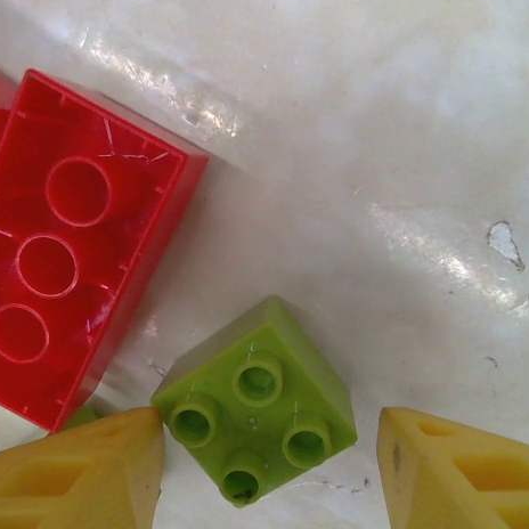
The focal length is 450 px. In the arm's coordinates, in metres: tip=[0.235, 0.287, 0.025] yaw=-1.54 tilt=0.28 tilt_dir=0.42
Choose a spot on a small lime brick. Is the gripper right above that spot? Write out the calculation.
Small lime brick: pixel (258, 407)
Where the gripper would land: (271, 429)
Gap right in the image ≈ -0.002 m
Gap up in the image ≈ 0.007 m
Image right, in the arm's axes = (cos(yaw), sin(yaw)) = (cos(-1.54), sin(-1.54)) = (0.031, -1.000)
Image up, in the arm's axes = (-sin(yaw), cos(yaw)) = (1.000, 0.031)
Move = gap right × image right + gap up × image up = -0.002 × (0.031, -1.000) + 0.007 × (1.000, 0.031) = (0.007, 0.002) m
Goal = tip + move = (0.235, 0.287) + (0.007, 0.002) = (0.242, 0.289) m
Distance to move = √(0.007² + 0.002²) = 0.007 m
Lined up (within 0.02 m)? 0.007 < 0.02, so yes
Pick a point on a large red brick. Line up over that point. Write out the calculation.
Large red brick: pixel (64, 244)
Where the gripper would land: (271, 429)
Gap right in the image ≈ -0.038 m
Gap up in the image ≈ 0.039 m
Image right, in the arm's axes = (cos(yaw), sin(yaw)) = (cos(-1.54), sin(-1.54)) = (0.031, -1.000)
Image up, in the arm's axes = (-sin(yaw), cos(yaw)) = (1.000, 0.031)
Move = gap right × image right + gap up × image up = -0.038 × (0.031, -1.000) + 0.039 × (1.000, 0.031) = (0.038, 0.039) m
Goal = tip + move = (0.235, 0.287) + (0.038, 0.039) = (0.273, 0.326) m
Distance to move = √(0.038² + 0.039²) = 0.054 m
Already lined up (within 0.02 m)? 0.054 ≥ 0.02, so no
